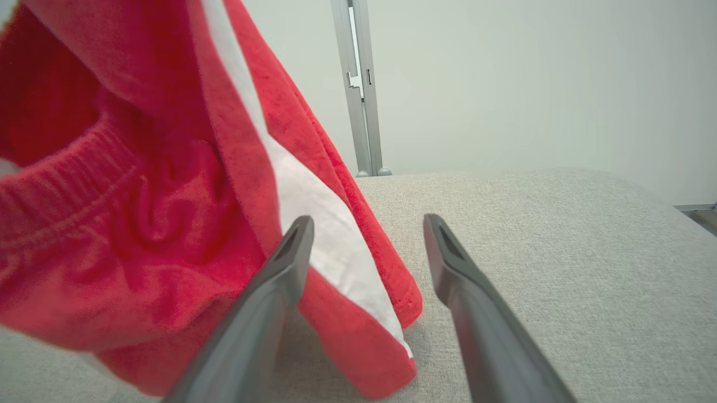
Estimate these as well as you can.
1. Please tell me the depth of the surface at (x=570, y=231) as seen from the camera. Give it in inches. Round it.
about 11 inches
2. Of the surface at (x=581, y=243) and the surface at (x=85, y=388), which is a longer way from the camera?
the surface at (x=581, y=243)
3. depth of the surface at (x=456, y=208)
Give it in inches. Round it.
about 13 inches
